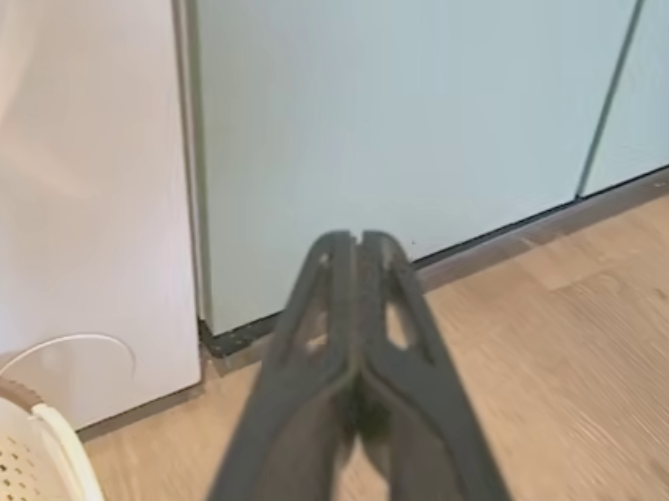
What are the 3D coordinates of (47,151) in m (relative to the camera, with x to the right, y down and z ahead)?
(-0.166, -0.057, 0.446)

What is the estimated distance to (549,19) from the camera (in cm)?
59.0

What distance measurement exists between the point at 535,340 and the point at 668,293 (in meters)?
0.18

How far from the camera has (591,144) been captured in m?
0.75

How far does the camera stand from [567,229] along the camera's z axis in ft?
2.95

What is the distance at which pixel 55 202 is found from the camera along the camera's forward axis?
474mm

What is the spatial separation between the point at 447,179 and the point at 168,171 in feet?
0.86

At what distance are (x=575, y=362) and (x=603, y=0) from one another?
350 millimetres

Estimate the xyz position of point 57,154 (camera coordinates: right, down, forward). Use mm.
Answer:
(-162, -56, 450)

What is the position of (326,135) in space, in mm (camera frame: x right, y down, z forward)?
(-6, -82, 554)

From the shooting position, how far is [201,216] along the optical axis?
546 mm

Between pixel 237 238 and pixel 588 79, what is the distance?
1.135 feet

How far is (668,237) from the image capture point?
903mm

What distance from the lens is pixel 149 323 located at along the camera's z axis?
596 millimetres

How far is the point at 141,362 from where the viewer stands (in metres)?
0.62

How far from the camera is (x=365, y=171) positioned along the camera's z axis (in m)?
0.60

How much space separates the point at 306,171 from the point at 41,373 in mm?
237
